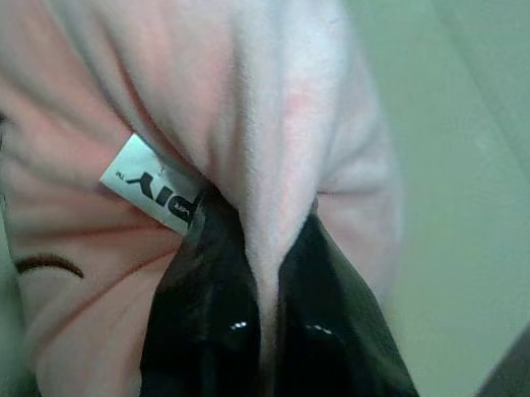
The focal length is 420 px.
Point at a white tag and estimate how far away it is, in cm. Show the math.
Pixel: (137, 174)
Endpoints: (141, 208), (169, 166)
Apparent size = √((169 - 141)² + (208 - 166)²) = 50 px
Real size ≈ 1.3 cm
Depth = focal length · real size / apparent size = 420 · 1.3 / 50 = 10.9 cm
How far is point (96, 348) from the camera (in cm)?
9.5
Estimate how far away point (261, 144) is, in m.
0.07
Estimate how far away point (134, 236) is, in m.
0.11
